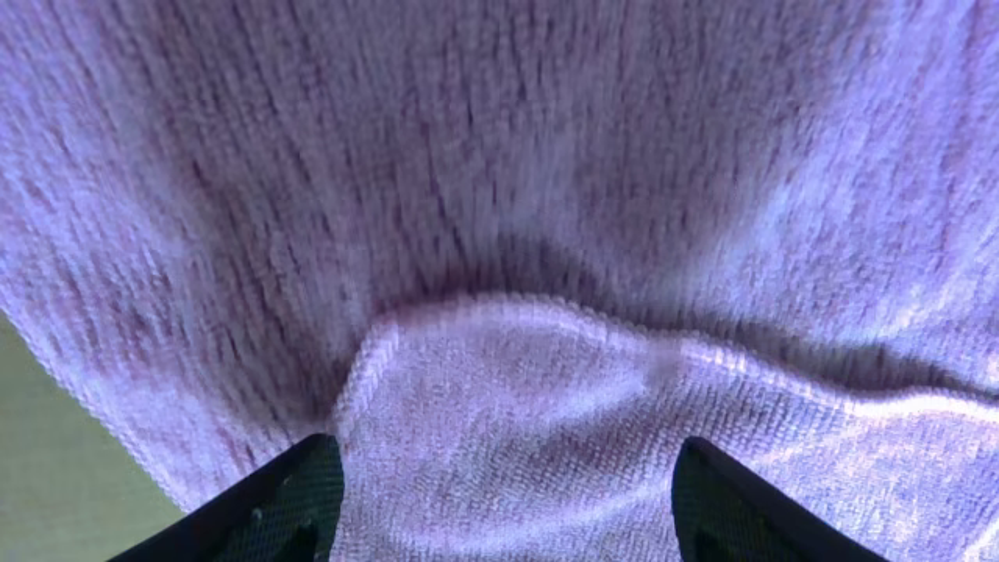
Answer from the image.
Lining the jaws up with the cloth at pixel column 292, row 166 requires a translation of 1 inch left and 2 inches up.
